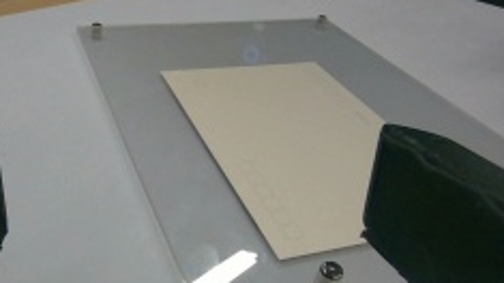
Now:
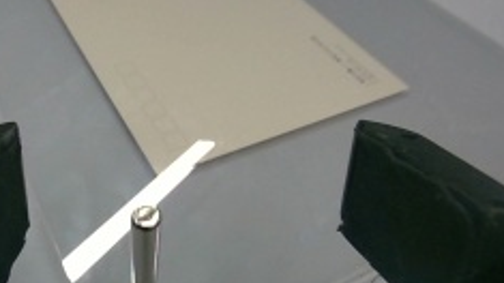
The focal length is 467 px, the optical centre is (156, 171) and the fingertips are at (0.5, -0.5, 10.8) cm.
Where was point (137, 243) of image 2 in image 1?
out of view
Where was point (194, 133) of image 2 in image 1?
[307, 227]
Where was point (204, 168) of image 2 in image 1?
[321, 257]
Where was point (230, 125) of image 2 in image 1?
[339, 225]
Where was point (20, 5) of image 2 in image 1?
[155, 106]
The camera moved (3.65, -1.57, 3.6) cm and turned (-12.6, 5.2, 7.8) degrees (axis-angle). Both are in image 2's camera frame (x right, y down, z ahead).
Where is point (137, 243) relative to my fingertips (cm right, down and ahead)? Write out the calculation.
In image 1: out of view, so can't triangulate
Estimated depth ≈ 9.2 cm
Right of the camera = (x − centre x) × depth ÷ focal length = (137 − 156) × 9.2 ÷ 467 = -0.4 cm
Down from the camera = (y − centre y) × depth ÷ focal length = (243 − 171) × 9.2 ÷ 467 = 1.4 cm
From the fingertips = (right, down, depth) − fingertips = (-0.4, 1.4, 9.2) − (0.5, -0.5, 10.8) = (-0.9, 1.9, -1.6) cm
Between the fingers? maybe
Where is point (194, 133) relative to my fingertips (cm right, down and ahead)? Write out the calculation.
In image 1: (307, 227)
Lens distortion: small
With the camera's turn undone = (307, 227) rotated by (12.6, -5.2, -7.8) degrees = (261, 106)
Shift in x = 261 − 194 = 67 px
Pixels from centre = 261 − 156 = 105 px
Depth = (focal length × move right − pixels from centre × move ahead) ÷ shift = (467 × 3.65 − 105 × 3.6) ÷ 67 = (1704.55 − 378) ÷ 67 = 1326.55 ÷ 67 = 19.8 cm
Right of the camera = (x − centre x) × depth ÷ focal length = (194 − 156) × 19.8 ÷ 467 = 1.6 cm
Down from the camera = (y − centre y) × depth ÷ focal length = (133 − 171) × 19.8 ÷ 467 = -1.6 cm
From the fingertips = (right, down, depth) − fingertips = (1.6, -1.6, 19.8) − (0.5, -0.5, 10.8) = (1.1, -1.1, 9.0) cm
Between the fingers? no
